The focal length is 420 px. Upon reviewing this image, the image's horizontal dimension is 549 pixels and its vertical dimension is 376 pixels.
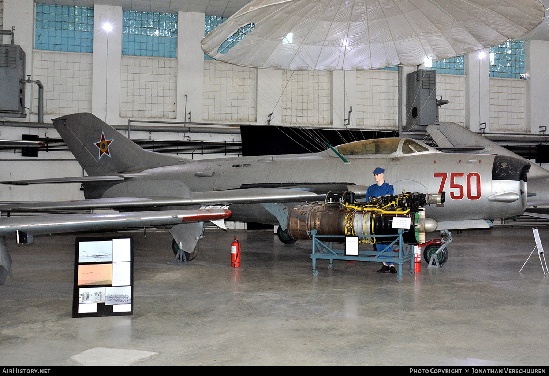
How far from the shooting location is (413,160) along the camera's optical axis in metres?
8.66

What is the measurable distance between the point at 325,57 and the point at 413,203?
7898 millimetres

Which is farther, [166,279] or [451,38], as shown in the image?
[451,38]

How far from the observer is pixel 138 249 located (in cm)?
1107

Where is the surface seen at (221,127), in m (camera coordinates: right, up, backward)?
(-2.26, 2.59, -17.77)

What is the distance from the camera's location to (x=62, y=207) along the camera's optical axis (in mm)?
7625

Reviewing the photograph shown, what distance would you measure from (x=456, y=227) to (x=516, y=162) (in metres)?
1.63

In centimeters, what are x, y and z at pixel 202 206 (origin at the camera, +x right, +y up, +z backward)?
(-164, -42, -945)

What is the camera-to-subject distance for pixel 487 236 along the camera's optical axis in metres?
15.4

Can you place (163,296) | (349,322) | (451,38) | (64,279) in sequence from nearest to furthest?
(349,322) < (163,296) < (64,279) < (451,38)

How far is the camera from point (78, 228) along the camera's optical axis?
473cm

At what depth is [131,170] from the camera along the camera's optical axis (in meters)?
12.1

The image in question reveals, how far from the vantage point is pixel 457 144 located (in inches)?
591

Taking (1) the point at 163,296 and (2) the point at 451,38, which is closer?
(1) the point at 163,296

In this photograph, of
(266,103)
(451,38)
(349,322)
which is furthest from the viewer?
(266,103)

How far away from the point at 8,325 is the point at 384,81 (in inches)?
722

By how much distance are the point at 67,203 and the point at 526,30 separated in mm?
11646

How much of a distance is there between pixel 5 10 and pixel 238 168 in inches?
516

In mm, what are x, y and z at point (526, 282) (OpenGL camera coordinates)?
(4148, -1543, -6824)

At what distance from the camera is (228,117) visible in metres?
18.3

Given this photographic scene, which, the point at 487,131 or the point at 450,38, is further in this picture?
the point at 487,131

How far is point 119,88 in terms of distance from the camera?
17375 millimetres

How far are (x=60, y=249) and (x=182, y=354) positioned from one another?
9028 mm
